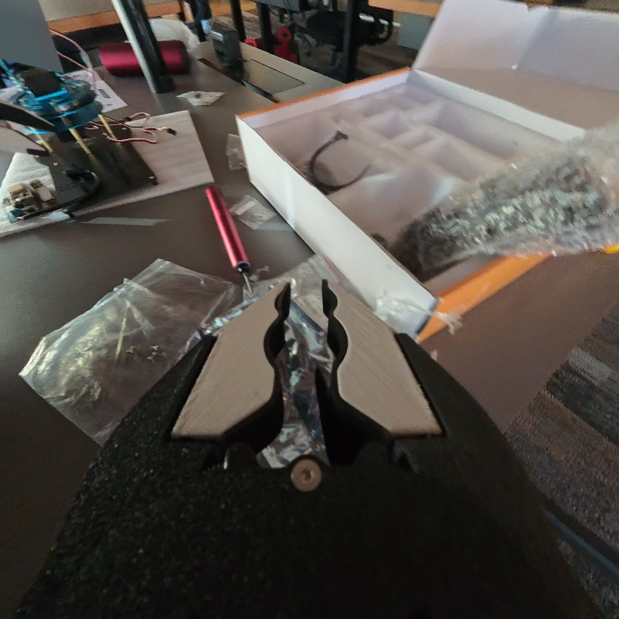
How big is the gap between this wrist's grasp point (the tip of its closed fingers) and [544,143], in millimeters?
348

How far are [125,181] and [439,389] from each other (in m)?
0.491

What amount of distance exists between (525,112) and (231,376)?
17.29 inches

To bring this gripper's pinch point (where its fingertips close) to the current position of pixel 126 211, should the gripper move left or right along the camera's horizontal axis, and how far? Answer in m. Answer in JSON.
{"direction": "left", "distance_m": 0.260}

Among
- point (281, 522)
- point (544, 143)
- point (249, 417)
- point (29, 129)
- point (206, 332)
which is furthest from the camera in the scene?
point (29, 129)

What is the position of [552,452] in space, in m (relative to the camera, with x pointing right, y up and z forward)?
(0.737, -0.434, 0.788)

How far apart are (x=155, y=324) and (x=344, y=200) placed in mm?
227

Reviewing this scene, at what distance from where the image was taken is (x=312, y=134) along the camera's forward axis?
1.220 ft

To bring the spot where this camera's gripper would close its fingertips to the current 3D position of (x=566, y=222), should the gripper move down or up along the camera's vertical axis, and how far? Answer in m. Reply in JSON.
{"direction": "up", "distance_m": 0.031}

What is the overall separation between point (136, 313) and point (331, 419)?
0.740ft

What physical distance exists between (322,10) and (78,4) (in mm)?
1771

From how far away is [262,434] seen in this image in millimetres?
72

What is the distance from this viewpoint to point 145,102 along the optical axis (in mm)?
584

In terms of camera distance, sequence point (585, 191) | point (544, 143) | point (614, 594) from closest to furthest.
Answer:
point (585, 191), point (544, 143), point (614, 594)

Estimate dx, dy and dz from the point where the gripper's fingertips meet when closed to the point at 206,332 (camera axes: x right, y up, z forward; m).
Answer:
(-0.090, -0.035, 0.077)

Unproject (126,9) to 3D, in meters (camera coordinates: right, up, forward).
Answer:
(-0.355, 0.583, 0.504)

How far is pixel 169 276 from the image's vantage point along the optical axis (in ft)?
0.974

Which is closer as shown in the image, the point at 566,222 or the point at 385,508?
the point at 385,508

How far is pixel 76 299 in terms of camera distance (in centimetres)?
28.6

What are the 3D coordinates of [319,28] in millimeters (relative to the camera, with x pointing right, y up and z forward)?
(69, 2032, 1881)

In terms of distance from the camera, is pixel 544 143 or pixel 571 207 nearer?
pixel 571 207

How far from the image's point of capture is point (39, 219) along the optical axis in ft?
1.181

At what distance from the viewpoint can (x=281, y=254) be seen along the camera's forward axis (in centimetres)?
31.1

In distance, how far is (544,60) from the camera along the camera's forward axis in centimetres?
47.3

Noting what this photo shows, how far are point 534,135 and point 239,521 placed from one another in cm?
44.4

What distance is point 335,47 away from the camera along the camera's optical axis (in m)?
1.949
